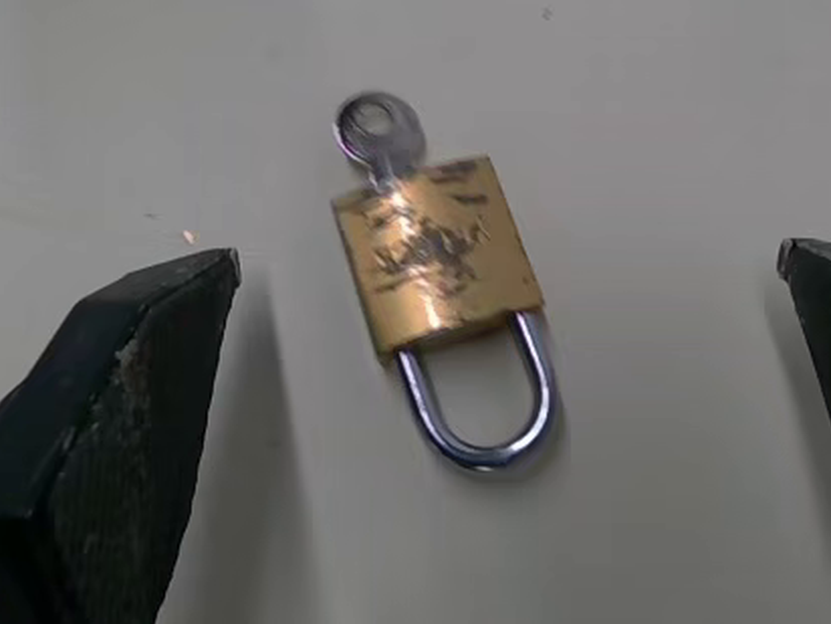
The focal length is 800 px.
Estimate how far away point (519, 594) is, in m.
0.098
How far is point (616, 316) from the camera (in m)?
0.112
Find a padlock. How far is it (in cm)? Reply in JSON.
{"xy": [438, 263], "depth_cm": 10.4}
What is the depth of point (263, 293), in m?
0.112
